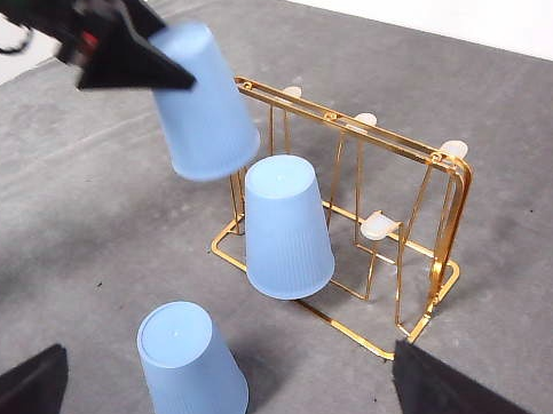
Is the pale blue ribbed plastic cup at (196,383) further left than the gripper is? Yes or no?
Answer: Yes.
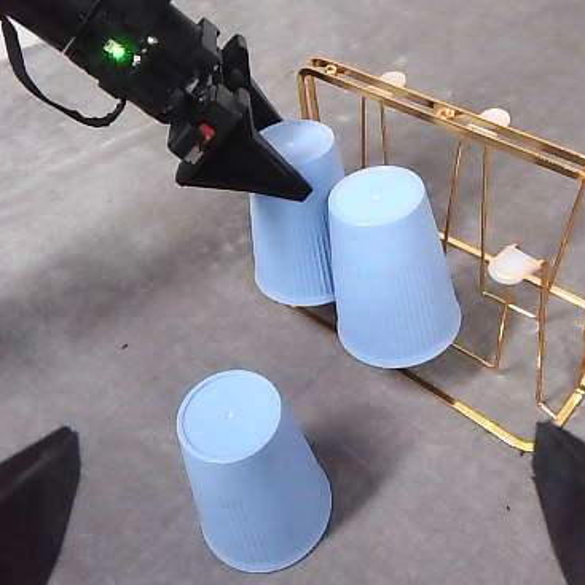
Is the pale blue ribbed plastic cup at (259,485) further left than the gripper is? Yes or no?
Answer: Yes.
